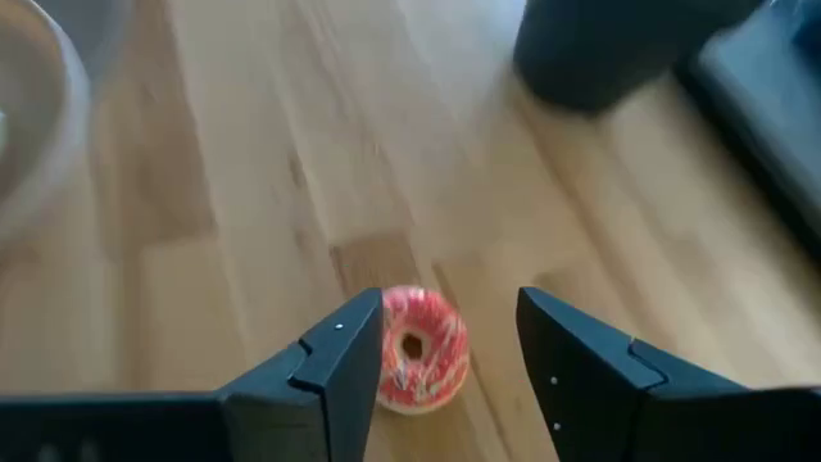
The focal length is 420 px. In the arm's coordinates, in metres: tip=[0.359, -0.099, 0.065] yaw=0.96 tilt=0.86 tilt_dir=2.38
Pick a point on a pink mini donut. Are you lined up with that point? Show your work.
Pink mini donut: at (426, 354)
Where the gripper would land if lowered straight down: (414, 355)
Error right in the picture ≈ 0.006 m
Error up in the picture ≈ 0.000 m
Picture right, in the arm's axes = (cos(yaw), sin(yaw)) = (cos(0.96), sin(0.96)) = (0.574, 0.819)
Picture up, in the arm's axes = (-sin(yaw), cos(yaw)) = (-0.819, 0.574)
Move = error right × picture right + error up × picture up = 0.006 × (0.574, 0.819) + 0.000 × (-0.819, 0.574) = (0.003, 0.005) m
Target = tip + move = (0.359, -0.099) + (0.003, 0.005) = (0.362, -0.094) m
Length of the move = √(0.003² + 0.005²) = 0.006 m
Lined up (within 0.02 m)? 0.006 < 0.02, so yes
